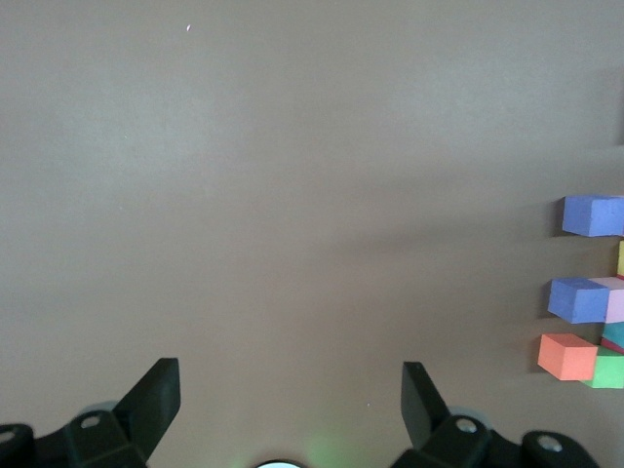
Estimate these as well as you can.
Of the spot at pixel (40, 168) and the spot at pixel (232, 397), the shallower in depth is the spot at pixel (40, 168).
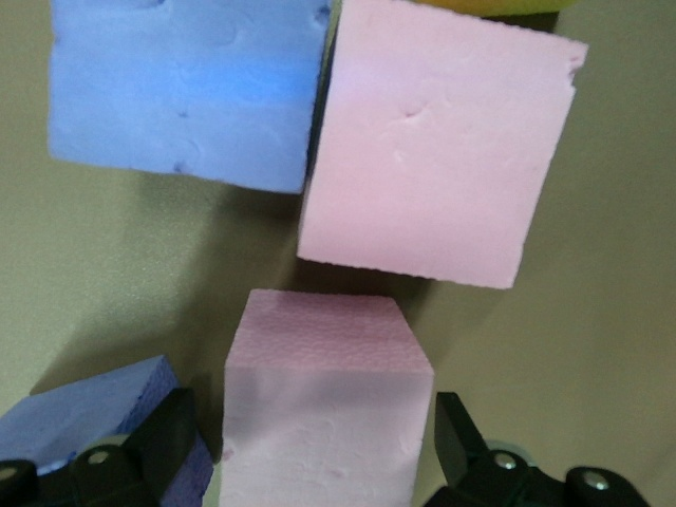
Of the spot at pixel (609, 298) and the spot at pixel (349, 407), the shallower in depth is the spot at pixel (349, 407).
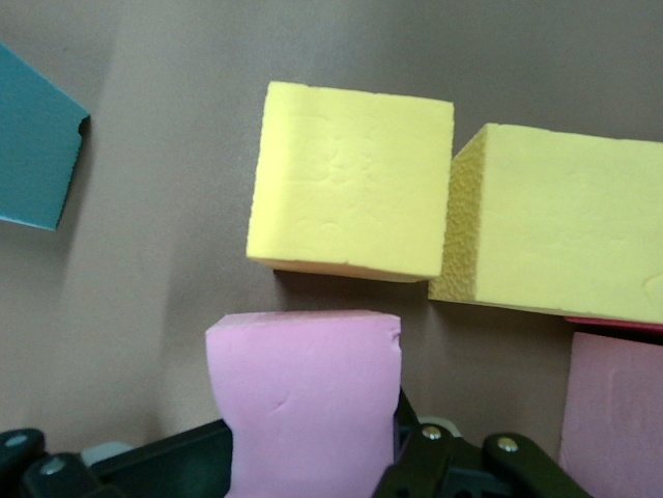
Of the spot at pixel (329, 316) and the spot at pixel (437, 377), the shallower in depth is the spot at pixel (329, 316).
